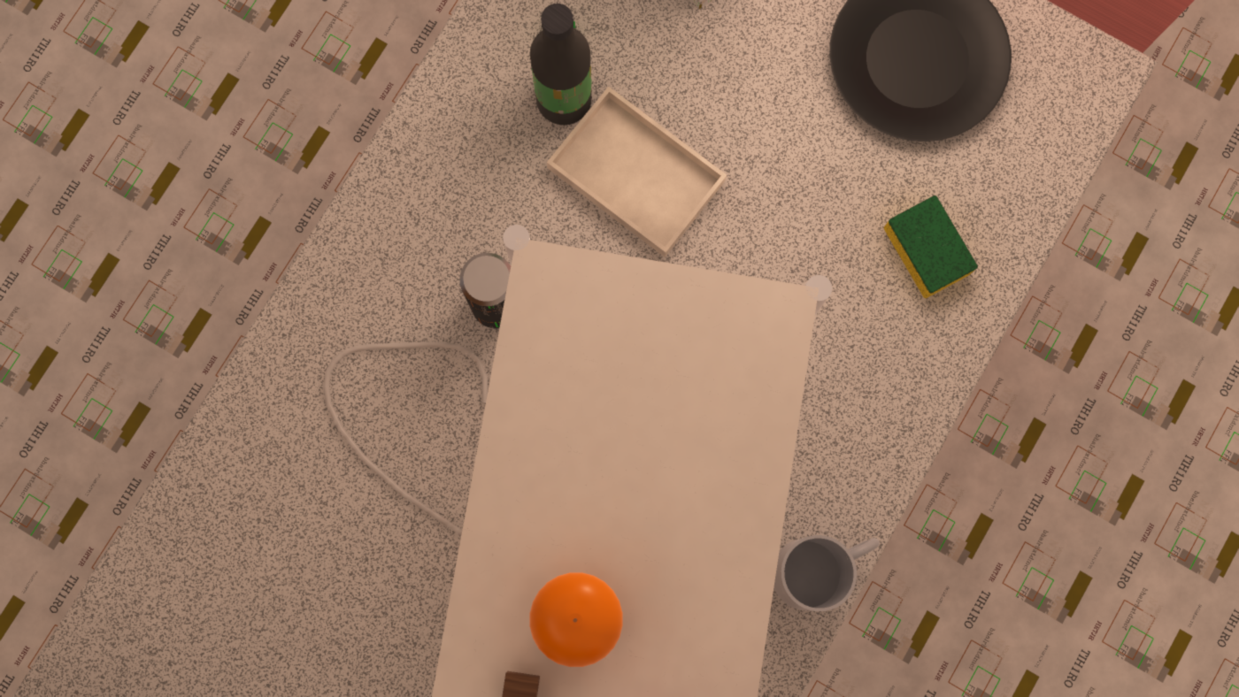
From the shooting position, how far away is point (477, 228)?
1.63 metres

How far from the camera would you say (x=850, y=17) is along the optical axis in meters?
1.66

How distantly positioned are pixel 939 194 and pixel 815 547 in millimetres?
400

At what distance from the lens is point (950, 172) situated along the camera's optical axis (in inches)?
64.80

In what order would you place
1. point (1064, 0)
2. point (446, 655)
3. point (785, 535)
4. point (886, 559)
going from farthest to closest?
point (886, 559), point (1064, 0), point (785, 535), point (446, 655)

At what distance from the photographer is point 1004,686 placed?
90.09 inches

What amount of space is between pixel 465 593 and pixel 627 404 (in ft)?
0.56

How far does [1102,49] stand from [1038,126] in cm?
11.3

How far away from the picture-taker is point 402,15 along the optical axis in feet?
8.03

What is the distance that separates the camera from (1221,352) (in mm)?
2371

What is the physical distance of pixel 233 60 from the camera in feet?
7.99

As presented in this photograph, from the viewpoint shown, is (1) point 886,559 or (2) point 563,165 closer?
(2) point 563,165

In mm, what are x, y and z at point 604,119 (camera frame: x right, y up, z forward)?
(-16, 245, 1649)

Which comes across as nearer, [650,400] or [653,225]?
[650,400]

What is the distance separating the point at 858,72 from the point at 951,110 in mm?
108

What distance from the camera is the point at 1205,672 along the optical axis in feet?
7.53

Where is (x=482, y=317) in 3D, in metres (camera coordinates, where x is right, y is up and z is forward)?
(-0.139, 0.031, 1.559)

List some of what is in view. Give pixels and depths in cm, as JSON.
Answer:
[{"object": "can", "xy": [486, 287], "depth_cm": 148.5}, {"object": "plate", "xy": [920, 65], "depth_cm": 166.1}]
